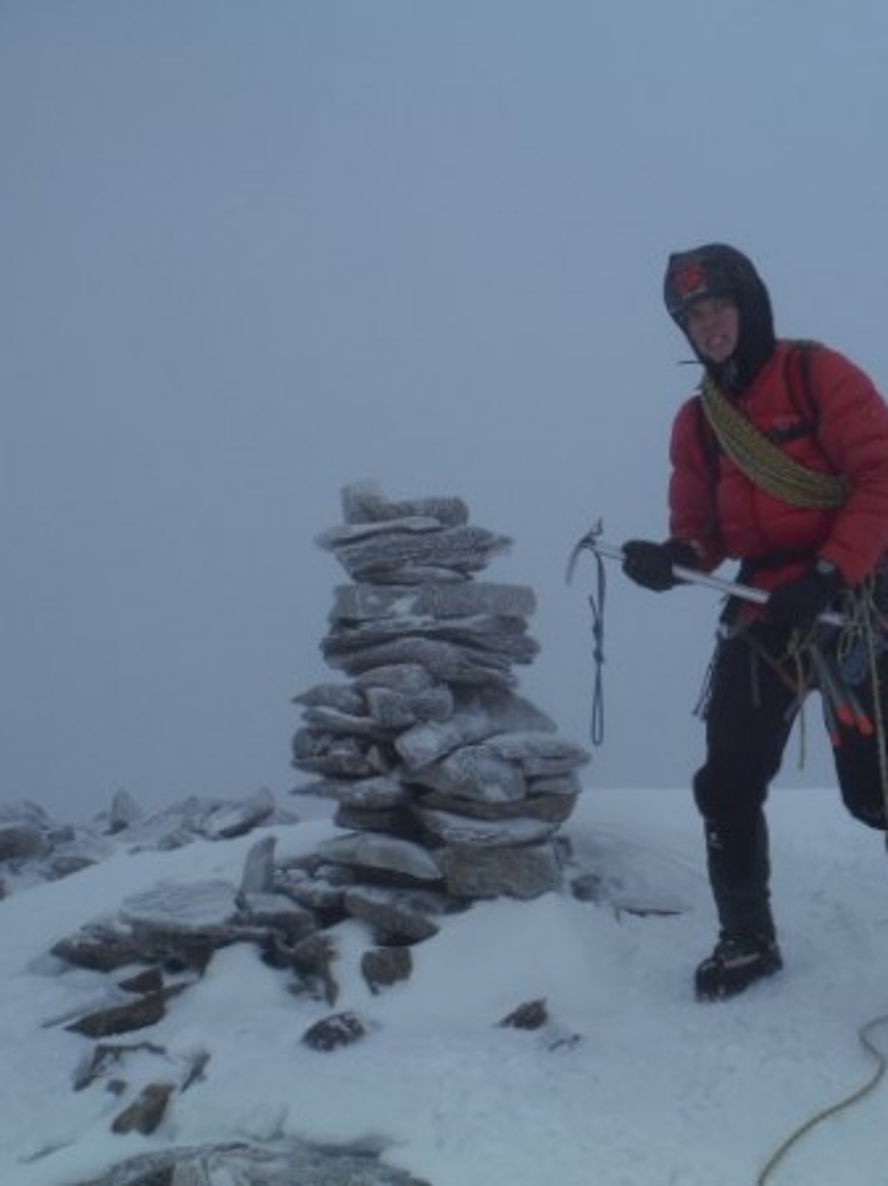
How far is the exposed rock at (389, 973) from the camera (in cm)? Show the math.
Edges: (360, 967), (413, 967)
Actual span ≈ 28.1 cm
Span in pixels = 413 − 360 = 53 px
Focal length ≈ 1150 px
Depth = focal length × actual span ÷ span in pixels = 1150 × 28.1 ÷ 53 = 609.7 cm
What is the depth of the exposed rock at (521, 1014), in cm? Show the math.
Edges: (499, 1022), (549, 1012)
Actual span ≈ 24.6 cm
Span in pixels = √((549 − 499)² + (1022 − 1012)²) = 51 px
Depth = focal length × actual span ÷ span in pixels = 1150 × 24.6 ÷ 51 = 554.7 cm
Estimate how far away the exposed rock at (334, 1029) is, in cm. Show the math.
Edges: (301, 1043), (364, 1022)
Actual span ≈ 31.0 cm
Span in pixels = √((364 − 301)² + (1043 − 1022)²) = 66 px
Depth = focal length × actual span ÷ span in pixels = 1150 × 31.0 ÷ 66 = 540.2 cm
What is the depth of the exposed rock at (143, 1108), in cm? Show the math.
Edges: (171, 1082), (119, 1134)
Actual span ≈ 30.0 cm
Span in pixels = √((171 − 119)² + (1134 − 1082)²) = 74 px
Depth = focal length × actual span ÷ span in pixels = 1150 × 30.0 ÷ 74 = 466.2 cm
